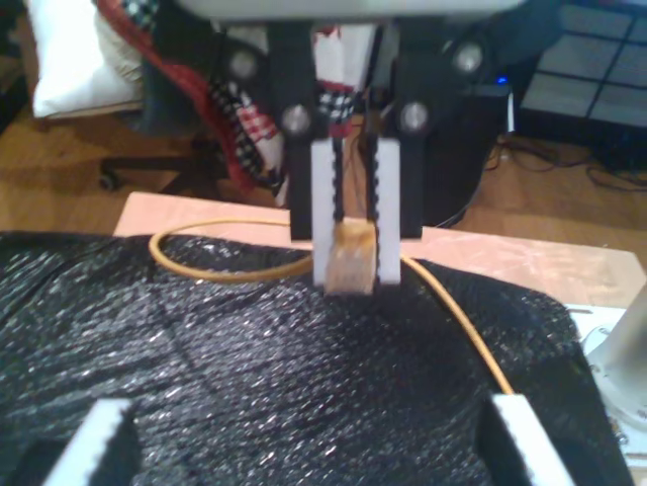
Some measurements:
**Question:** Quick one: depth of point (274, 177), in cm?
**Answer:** 131.4 cm.

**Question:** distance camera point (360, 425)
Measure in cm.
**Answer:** 43.6 cm.

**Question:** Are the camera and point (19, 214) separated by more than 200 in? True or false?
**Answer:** False.

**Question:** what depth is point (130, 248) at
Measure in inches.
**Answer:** 20.6 in.

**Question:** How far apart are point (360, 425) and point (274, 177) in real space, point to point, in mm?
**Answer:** 930 mm.

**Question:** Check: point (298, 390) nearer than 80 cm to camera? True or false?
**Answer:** True.

